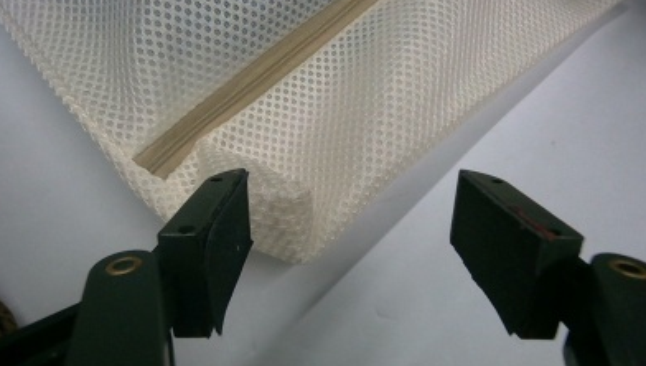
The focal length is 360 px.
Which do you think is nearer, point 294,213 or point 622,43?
point 294,213

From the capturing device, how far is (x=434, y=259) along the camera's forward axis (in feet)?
0.50

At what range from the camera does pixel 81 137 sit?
167mm

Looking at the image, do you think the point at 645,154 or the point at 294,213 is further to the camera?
the point at 645,154

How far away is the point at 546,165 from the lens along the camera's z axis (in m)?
0.18

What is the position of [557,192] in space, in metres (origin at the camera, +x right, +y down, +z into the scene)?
(0.111, 0.004, 0.170)

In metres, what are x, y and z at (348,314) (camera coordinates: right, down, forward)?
(0.010, 0.051, 0.141)

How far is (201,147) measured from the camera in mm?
151

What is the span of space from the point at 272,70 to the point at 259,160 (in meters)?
0.04

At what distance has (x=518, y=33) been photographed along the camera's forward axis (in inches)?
7.42

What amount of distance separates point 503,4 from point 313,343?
190mm

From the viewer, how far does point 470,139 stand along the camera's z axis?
180mm

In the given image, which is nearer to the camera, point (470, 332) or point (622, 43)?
point (470, 332)

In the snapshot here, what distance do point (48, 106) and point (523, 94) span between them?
24.6cm

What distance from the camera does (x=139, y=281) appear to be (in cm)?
6.3

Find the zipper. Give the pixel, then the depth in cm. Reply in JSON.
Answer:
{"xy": [257, 71], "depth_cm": 16.6}

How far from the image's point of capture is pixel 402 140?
0.15m

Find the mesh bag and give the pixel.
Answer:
(315,129)

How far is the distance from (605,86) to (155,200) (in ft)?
0.78
